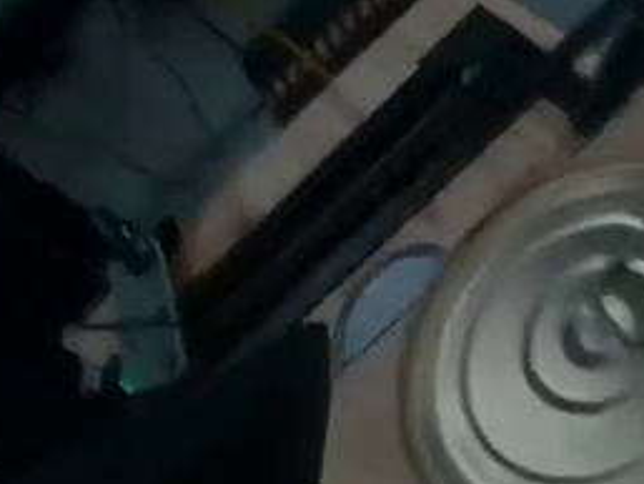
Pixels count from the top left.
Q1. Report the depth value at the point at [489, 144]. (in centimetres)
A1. approximately 48.1 cm

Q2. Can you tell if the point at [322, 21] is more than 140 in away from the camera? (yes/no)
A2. no

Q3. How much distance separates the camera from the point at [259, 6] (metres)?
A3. approximately 2.427 m

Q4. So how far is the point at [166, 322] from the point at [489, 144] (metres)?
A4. approximately 0.244 m

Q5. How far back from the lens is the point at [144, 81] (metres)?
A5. approximately 2.522 m

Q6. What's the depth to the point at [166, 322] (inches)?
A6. approximately 22.4 in

